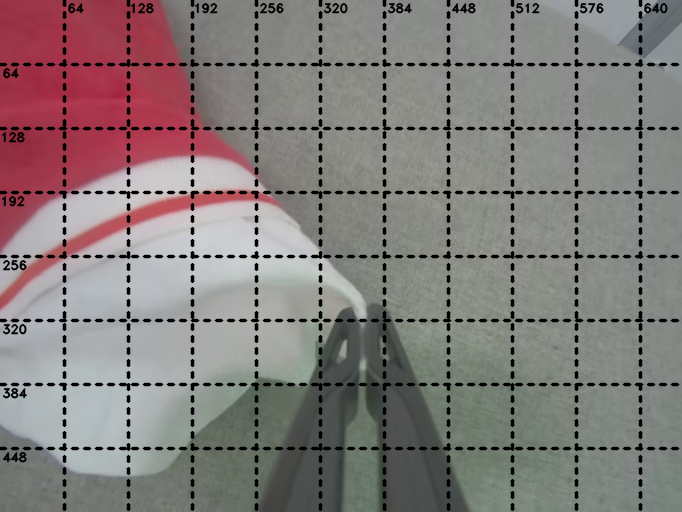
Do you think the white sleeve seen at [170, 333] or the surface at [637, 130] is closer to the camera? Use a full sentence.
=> Depth-wise, of the white sleeve seen at [170, 333] and the surface at [637, 130], the nearer is the white sleeve seen at [170, 333].
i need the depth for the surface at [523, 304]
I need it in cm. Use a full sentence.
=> The depth of the surface at [523, 304] is 15.7 cm.
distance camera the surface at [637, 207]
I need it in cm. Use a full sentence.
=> In camera coordinates, the surface at [637, 207] has a depth of 19.4 cm.
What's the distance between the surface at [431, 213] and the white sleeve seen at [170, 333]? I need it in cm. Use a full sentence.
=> The estimated distance from the white sleeve seen at [170, 333] to the surface at [431, 213] is 11.7 cm.
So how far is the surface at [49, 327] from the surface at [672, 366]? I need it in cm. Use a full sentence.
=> The distance of the surface at [49, 327] from the surface at [672, 366] is about 26.6 cm.
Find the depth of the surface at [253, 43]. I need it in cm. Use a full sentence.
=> Judging by eye, the surface at [253, 43] is 17.3 cm from the camera.
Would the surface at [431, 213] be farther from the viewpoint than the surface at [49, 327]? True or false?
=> true
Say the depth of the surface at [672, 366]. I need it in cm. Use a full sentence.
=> The camera is separated from the surface at [672, 366] by 16.6 cm.
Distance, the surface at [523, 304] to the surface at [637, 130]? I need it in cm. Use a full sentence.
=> Measured point to point, the surface at [523, 304] and the surface at [637, 130] are 16.5 cm apart.
